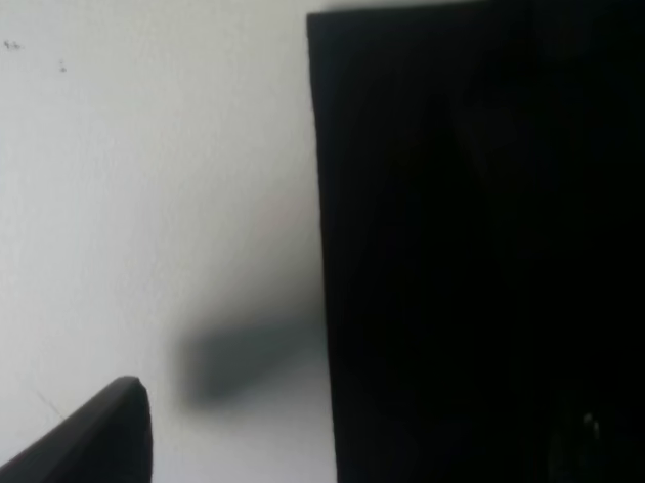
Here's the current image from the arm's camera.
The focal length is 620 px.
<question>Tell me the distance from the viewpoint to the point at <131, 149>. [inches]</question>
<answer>4.8</answer>
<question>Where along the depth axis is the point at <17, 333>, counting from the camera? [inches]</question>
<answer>5.4</answer>
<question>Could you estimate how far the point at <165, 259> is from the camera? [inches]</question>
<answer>5.1</answer>
